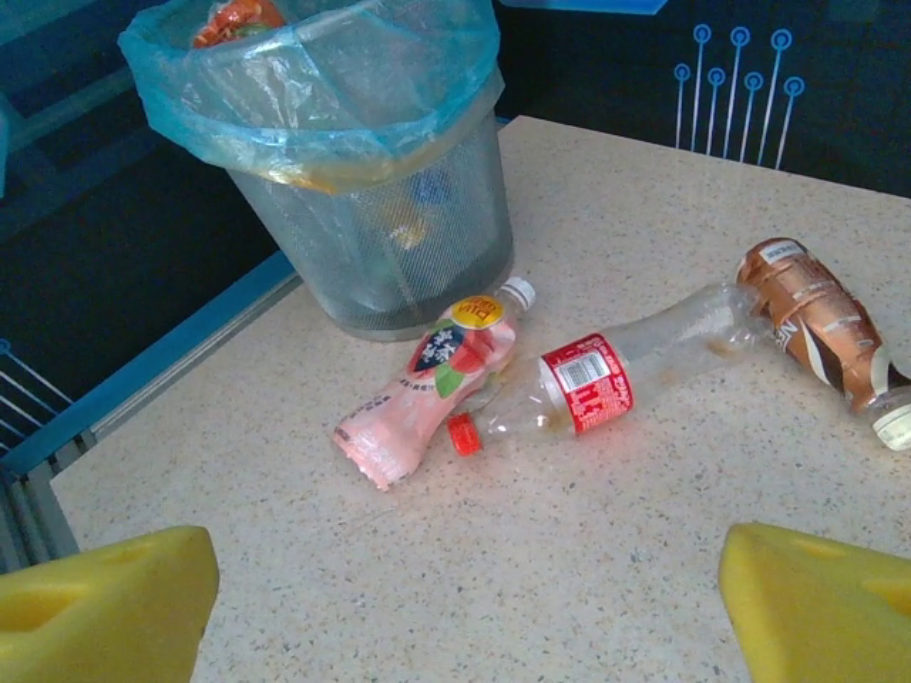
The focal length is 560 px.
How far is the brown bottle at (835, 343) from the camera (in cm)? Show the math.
Actual span ≈ 5.3 cm
Endpoints: (809, 370), (867, 311)
Apparent span = √((867 - 809)² + (370 - 311)²) = 83 px
Distance from the camera = focal length · actual span / apparent span = 560 · 5.3 / 83 = 35.8 cm
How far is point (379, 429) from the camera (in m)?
0.394
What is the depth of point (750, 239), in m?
0.508
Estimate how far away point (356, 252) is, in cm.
44.7
